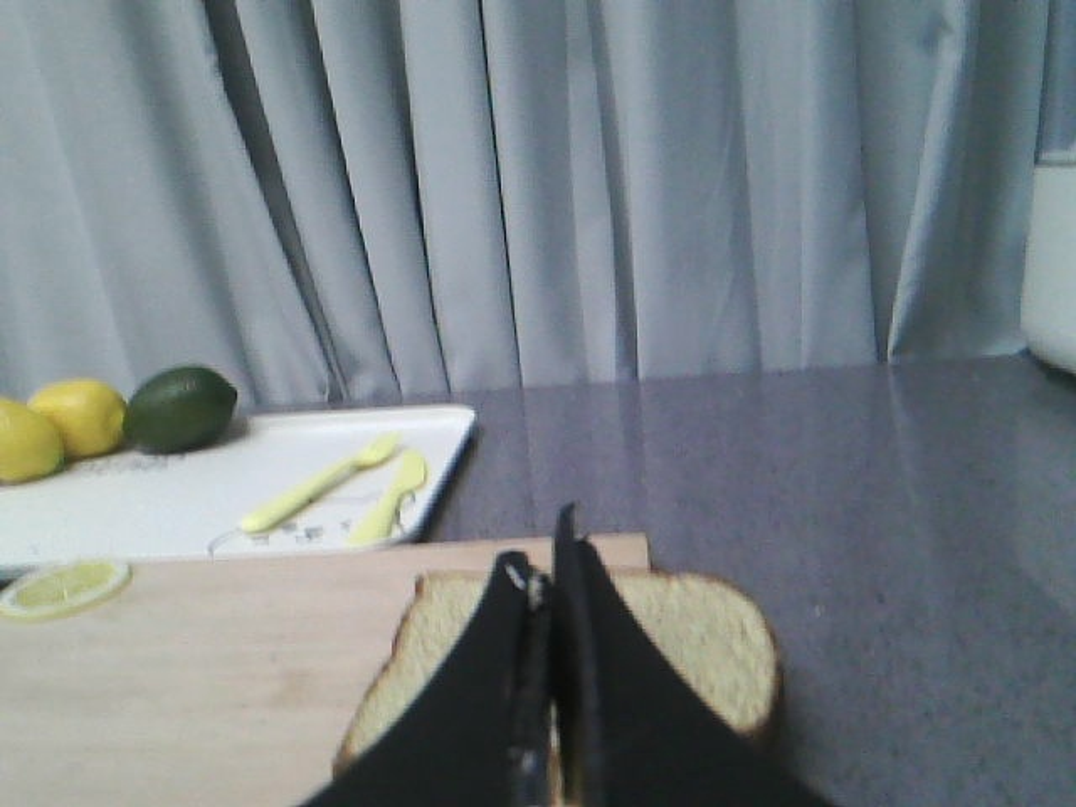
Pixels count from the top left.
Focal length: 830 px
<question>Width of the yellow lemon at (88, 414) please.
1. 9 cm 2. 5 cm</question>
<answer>2</answer>
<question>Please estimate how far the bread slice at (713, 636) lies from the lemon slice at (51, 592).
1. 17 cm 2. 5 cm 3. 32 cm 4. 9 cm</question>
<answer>3</answer>
